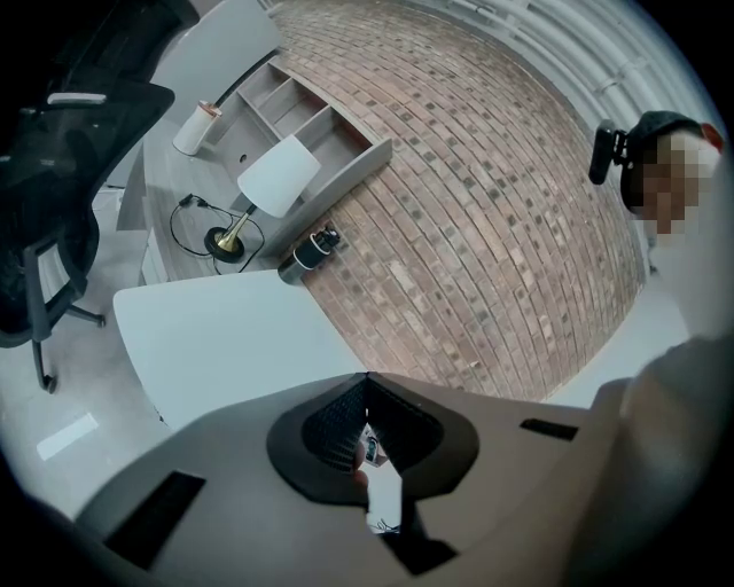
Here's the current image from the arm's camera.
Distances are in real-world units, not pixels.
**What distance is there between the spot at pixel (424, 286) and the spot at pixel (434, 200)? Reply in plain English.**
The direct distance between the spot at pixel (424, 286) and the spot at pixel (434, 200) works out to 12.2 inches.

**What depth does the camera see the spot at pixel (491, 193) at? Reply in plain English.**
Seen from the camera, the spot at pixel (491, 193) lies at a depth of 19.7 inches.

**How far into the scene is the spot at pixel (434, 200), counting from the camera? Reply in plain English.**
In camera coordinates, the spot at pixel (434, 200) has a depth of 21.5 inches.

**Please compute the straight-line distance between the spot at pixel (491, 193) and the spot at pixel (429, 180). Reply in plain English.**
Measured point to point, the spot at pixel (491, 193) and the spot at pixel (429, 180) are 9.3 inches apart.

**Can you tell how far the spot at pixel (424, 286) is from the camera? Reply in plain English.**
The spot at pixel (424, 286) appears at a camera distance of 23.7 inches.

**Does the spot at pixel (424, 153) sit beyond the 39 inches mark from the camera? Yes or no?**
no

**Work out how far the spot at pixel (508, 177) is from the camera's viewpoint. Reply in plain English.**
The estimated depth of the spot at pixel (508, 177) from the camera is 18.6 inches.

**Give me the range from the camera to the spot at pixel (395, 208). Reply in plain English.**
Relative to the camera, the spot at pixel (395, 208) sits at a depth of 22.7 inches.

